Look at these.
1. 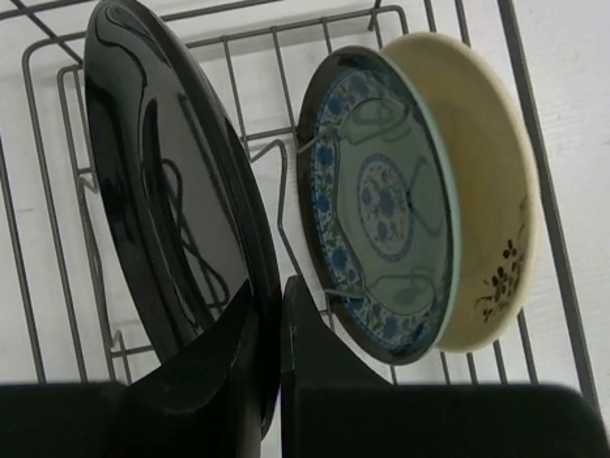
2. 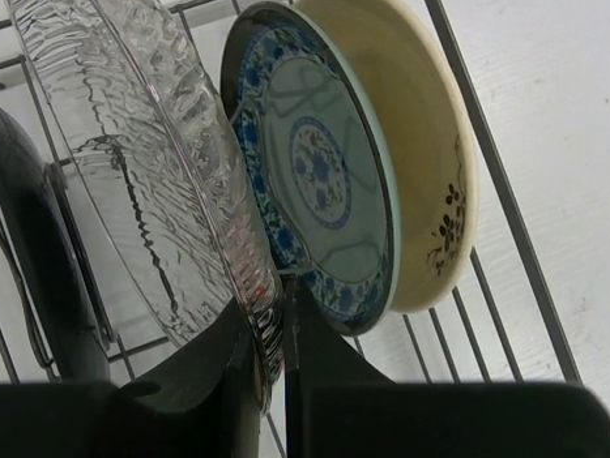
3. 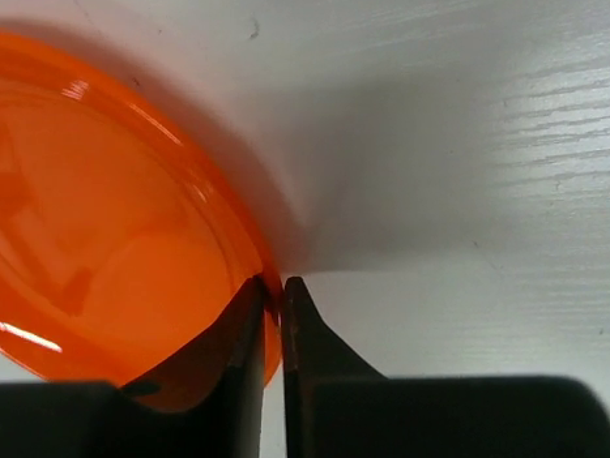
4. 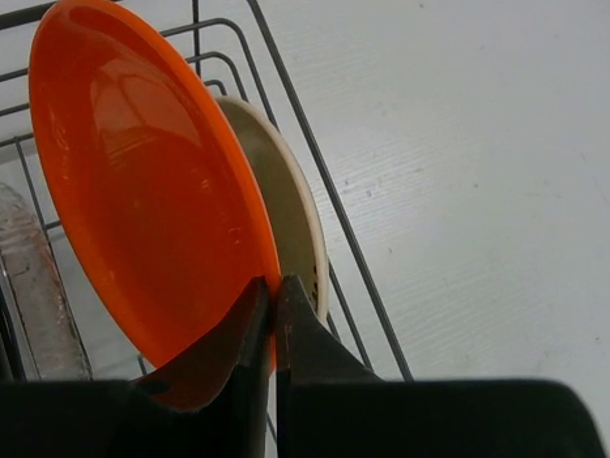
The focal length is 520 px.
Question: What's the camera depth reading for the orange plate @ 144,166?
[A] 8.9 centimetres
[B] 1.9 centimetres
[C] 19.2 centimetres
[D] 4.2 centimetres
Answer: C

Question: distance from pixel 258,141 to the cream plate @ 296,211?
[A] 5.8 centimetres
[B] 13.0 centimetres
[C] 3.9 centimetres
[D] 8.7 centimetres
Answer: C

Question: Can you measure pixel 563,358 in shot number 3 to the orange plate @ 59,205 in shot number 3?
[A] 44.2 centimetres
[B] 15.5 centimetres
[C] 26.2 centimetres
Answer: B

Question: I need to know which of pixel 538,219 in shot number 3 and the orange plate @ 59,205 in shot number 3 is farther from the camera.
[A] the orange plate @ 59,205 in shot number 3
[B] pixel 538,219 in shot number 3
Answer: A

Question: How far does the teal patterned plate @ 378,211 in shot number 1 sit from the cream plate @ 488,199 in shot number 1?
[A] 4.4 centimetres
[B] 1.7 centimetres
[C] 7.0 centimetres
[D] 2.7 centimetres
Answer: C

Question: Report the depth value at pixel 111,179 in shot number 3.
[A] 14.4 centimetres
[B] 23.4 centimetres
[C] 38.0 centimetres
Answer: A

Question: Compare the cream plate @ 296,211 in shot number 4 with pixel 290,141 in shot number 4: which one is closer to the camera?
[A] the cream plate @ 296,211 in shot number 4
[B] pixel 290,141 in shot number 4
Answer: A

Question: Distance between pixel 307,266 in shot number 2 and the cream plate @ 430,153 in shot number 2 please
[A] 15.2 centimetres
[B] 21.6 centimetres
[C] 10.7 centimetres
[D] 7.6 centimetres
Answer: C

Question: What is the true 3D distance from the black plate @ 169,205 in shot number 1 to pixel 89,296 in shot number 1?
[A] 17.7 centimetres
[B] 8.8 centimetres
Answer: A

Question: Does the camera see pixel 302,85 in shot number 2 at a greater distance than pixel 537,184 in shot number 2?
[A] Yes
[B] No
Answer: B

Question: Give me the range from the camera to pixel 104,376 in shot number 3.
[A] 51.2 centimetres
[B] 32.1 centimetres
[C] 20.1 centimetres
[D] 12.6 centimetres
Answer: C

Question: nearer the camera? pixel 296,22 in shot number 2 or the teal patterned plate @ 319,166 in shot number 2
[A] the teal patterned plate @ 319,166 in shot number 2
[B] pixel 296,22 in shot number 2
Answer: B

